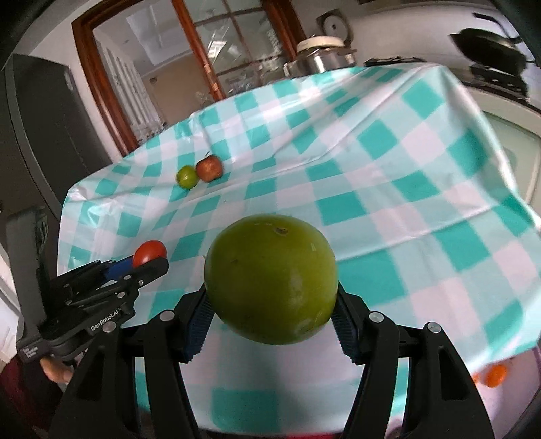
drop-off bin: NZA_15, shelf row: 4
Q: Distance from the large green fruit near (271, 278) to point (239, 231)? Tell me briefly.
A: About 26 mm.
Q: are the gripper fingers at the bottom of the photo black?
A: yes, the gripper fingers are black.
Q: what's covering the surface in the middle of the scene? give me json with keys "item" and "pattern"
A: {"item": "tablecloth", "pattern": "teal and white checks"}
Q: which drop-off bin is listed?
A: the drop-off bin is NZA_15.
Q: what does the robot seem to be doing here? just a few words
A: picking up a green fruit
